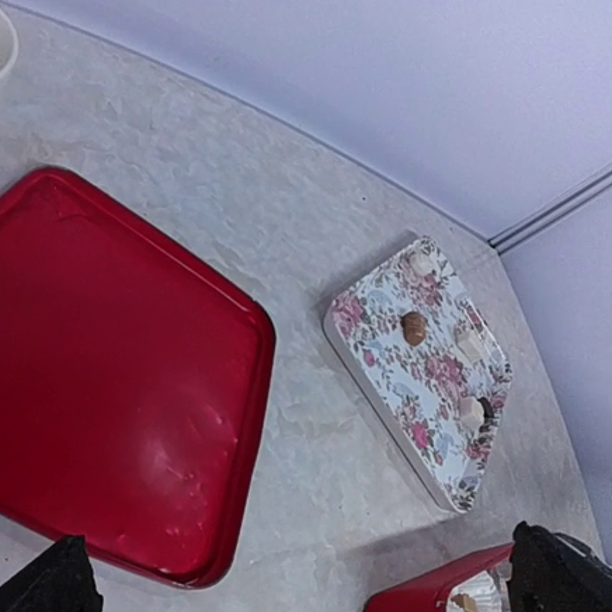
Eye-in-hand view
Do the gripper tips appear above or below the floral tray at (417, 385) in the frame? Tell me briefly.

The gripper tips appear below the floral tray at (417, 385) in the frame.

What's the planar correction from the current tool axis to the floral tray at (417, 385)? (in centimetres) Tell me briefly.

Move 11.0 centimeters right and 15.8 centimeters down.

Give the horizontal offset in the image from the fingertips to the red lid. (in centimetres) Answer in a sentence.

The lateral shift required before the jaws line up with the red lid is 10.8 centimeters left.

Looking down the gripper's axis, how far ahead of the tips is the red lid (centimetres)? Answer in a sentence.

The forward offset of the red lid from the gripper's fingertips along the tool axis is 13.0 centimeters.

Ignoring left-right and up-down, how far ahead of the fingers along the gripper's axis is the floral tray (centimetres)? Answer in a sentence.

The forward distance from the fingertips along the tool axis to the floral tray is 30.3 centimeters.

